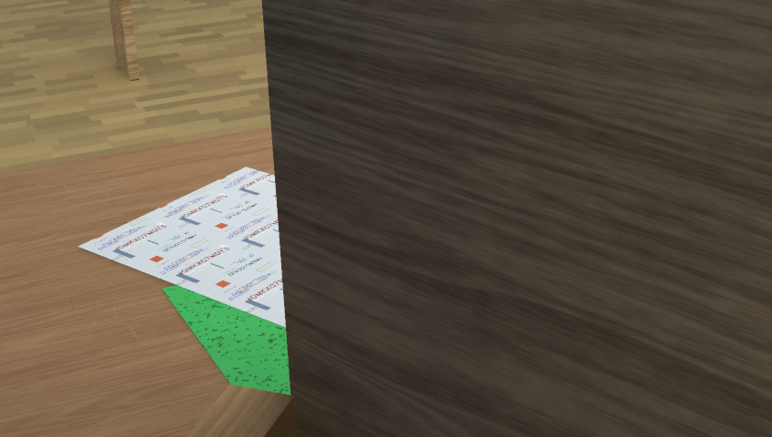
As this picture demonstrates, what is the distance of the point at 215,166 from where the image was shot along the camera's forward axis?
1215 millimetres

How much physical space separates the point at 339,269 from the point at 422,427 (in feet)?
0.335

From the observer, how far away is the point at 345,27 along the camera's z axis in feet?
2.085

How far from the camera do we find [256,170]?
120.0cm

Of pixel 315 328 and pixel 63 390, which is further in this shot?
pixel 63 390

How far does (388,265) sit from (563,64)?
178 millimetres

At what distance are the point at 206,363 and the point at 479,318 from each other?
0.309 m

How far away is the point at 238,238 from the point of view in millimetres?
1066

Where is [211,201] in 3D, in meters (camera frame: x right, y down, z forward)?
(-0.161, -0.016, 1.137)

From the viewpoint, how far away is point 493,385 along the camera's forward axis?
64.7cm

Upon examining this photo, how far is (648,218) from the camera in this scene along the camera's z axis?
0.540 meters

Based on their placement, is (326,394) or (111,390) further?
(111,390)

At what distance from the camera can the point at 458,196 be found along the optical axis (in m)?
0.619

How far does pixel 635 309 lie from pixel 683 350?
0.028 m

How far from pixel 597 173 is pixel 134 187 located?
2.321 feet

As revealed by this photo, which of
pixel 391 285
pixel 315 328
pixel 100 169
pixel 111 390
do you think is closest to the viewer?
pixel 391 285

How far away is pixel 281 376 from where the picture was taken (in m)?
0.865

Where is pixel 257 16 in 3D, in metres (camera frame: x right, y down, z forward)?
(-0.453, -0.709, 4.330)

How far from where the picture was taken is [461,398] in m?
0.669

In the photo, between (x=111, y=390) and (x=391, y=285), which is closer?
(x=391, y=285)

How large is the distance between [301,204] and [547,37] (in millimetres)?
217

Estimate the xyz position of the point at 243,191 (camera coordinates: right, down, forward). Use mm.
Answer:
(-134, -25, 1155)

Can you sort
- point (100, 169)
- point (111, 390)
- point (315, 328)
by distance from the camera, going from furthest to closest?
point (100, 169), point (111, 390), point (315, 328)
